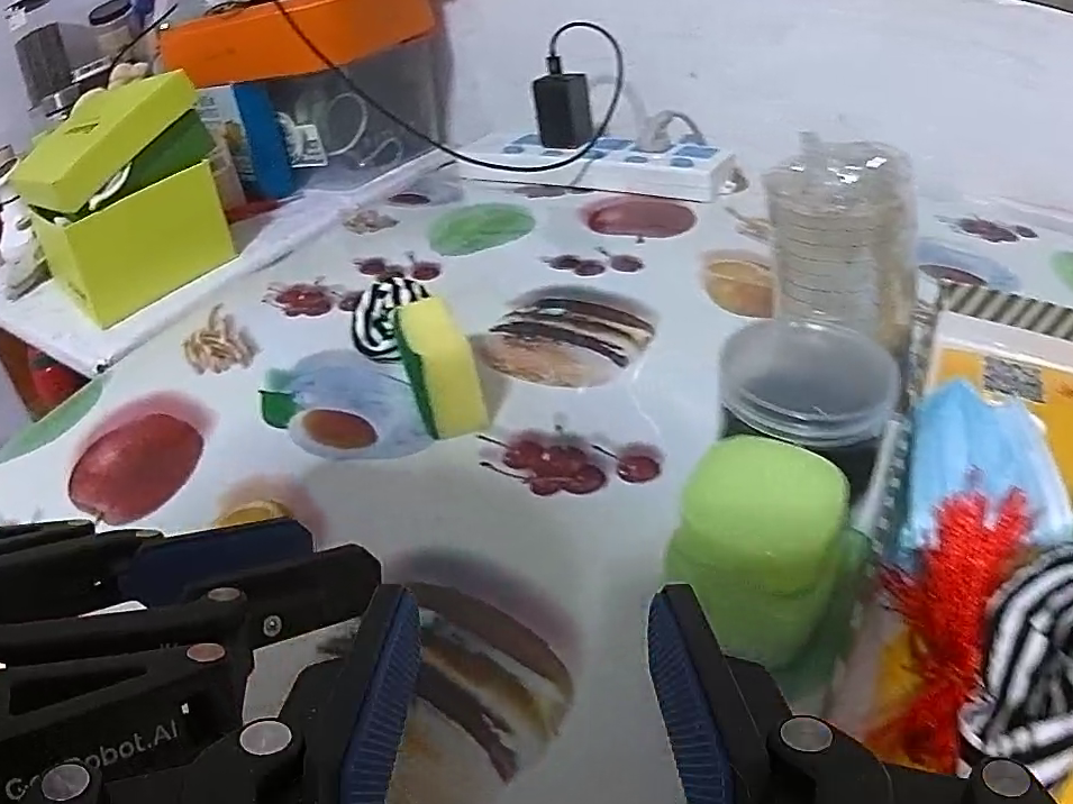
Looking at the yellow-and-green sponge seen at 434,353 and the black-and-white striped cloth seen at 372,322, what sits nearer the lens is the yellow-and-green sponge.
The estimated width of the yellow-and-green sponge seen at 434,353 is 1.2 inches.
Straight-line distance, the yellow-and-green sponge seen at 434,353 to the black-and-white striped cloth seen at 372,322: 4.5 inches.
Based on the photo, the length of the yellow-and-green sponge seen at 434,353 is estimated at 2.7 inches.
